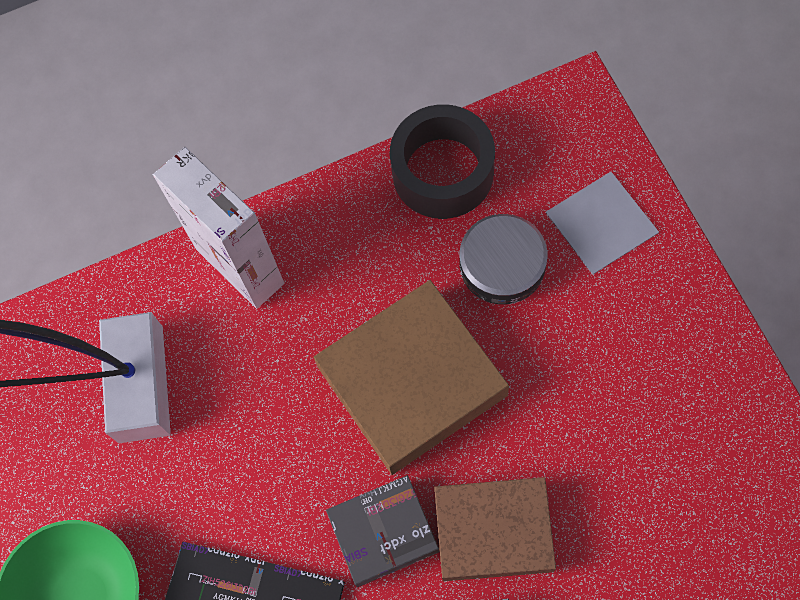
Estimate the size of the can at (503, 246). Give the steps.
Real size ≈ 8.8 cm
Endpoints: (503, 214), (503, 304)
Size in pixels = 304 - 214 = 90 px
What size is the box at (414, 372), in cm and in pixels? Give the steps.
Real size ≈ 13.5 cm
Endpoints: (351, 416), (470, 335)
Size in pixels = sqrt((470 - 351)^2 + (416 - 335)^2) = 144 px
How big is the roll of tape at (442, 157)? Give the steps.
Real size ≈ 11.4 cm
Endpoints: (442, 104), (442, 218)
Size in pixels = 218 - 104 = 114 px
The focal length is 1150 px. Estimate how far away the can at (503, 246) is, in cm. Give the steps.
Distance = focal length * real size / size in pixels = 1150 * 8.8 / 90 = 112.4 cm
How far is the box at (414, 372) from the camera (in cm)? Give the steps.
Distance = focal length * real size / size in pixels = 1150 * 13.5 / 144 = 107.8 cm
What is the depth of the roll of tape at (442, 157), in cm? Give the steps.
Distance = focal length * real size / size in pixels = 1150 * 11.4 / 114 = 115.0 cm
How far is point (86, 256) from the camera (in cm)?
211.2
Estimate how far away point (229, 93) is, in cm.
221.2
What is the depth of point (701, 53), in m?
2.19
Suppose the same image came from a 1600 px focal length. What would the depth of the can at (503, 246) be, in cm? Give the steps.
Distance = focal length * real size / size in pixels = 1600 * 8.8 / 90 = 156.4 cm
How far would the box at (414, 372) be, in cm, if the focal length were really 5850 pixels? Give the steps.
Distance = focal length * real size / size in pixels = 5850 * 13.5 / 144 = 548.4 cm
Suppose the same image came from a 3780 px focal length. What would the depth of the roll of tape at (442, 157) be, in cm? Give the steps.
Distance = focal length * real size / size in pixels = 3780 * 11.4 / 114 = 378.0 cm
